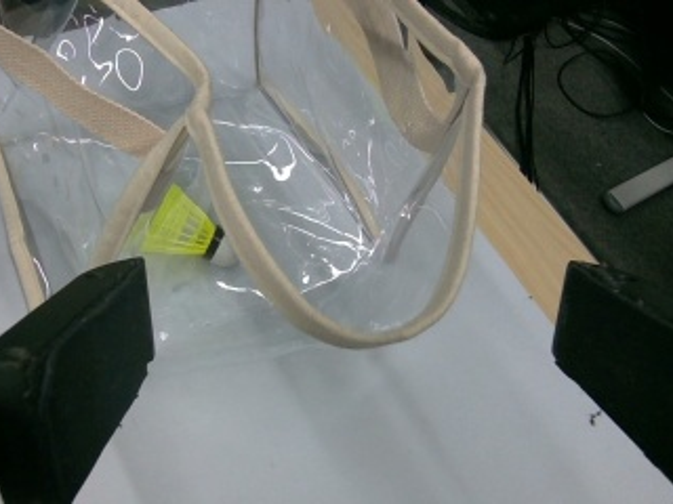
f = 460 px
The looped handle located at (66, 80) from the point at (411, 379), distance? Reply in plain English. The looped handle located at (66, 80) and the point at (411, 379) are 27.1cm apart.
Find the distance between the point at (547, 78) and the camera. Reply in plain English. The camera sees the point at (547, 78) at a depth of 147.3cm.
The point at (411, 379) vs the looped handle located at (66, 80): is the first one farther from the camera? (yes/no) yes
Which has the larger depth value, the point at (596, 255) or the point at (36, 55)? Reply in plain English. From the camera's viewpoint, the farther of the point at (596, 255) and the point at (36, 55) is the point at (596, 255).
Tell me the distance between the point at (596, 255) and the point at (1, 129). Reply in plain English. The 3D distance between the point at (596, 255) and the point at (1, 129) comes to 128.6cm.
